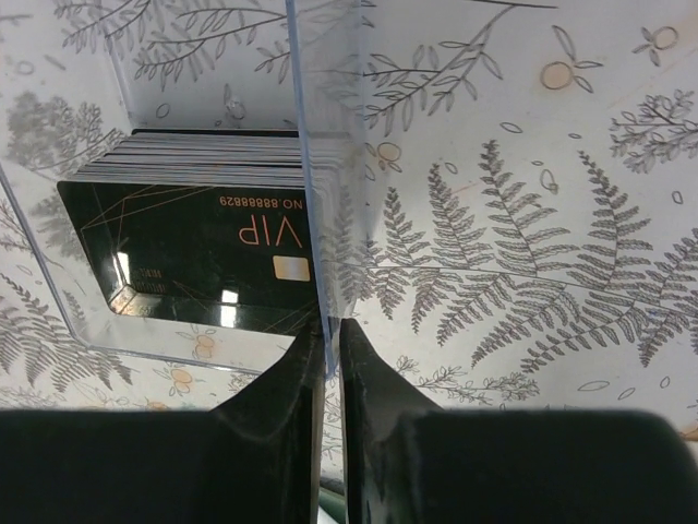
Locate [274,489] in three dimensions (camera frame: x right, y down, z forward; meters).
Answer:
(-0.008, 0.025, 0.050)

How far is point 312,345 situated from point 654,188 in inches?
4.81

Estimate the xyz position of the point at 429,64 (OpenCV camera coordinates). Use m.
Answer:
(0.025, -0.061, 0.147)

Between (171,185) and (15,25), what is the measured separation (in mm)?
101

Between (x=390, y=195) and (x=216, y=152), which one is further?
(x=390, y=195)

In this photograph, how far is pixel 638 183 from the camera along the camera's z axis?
6.05 inches

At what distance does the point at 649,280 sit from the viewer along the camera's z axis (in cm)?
17.1

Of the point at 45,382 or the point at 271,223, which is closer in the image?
the point at 271,223

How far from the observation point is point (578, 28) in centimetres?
13.4

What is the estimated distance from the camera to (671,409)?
0.660 feet

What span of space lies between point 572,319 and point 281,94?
0.455 ft

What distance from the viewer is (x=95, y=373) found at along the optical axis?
28.1cm

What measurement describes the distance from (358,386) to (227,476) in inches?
2.28

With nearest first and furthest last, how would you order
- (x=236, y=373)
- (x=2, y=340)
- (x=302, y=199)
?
(x=302, y=199) < (x=236, y=373) < (x=2, y=340)

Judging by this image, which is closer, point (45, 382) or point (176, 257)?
point (176, 257)

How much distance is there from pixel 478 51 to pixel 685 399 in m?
0.165

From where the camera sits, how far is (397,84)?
0.153 metres

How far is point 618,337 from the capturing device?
187 mm

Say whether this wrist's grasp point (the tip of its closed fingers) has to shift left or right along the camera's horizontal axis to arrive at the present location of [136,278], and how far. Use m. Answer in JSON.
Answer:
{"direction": "left", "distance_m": 0.067}

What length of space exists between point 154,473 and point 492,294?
172 mm

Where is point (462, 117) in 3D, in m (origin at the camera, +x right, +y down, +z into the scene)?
(0.037, -0.047, 0.154)

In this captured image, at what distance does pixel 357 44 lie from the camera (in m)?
0.149

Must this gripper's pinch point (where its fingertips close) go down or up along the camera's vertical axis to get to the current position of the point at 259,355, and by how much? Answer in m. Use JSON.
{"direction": "down", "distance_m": 0.028}

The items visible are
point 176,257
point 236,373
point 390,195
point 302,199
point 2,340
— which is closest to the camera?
point 302,199

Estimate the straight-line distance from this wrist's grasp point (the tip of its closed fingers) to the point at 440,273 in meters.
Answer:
0.059

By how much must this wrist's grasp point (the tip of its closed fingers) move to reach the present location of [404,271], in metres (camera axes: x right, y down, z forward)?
(0.027, -0.016, 0.043)

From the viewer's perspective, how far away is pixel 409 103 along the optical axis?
0.155 m
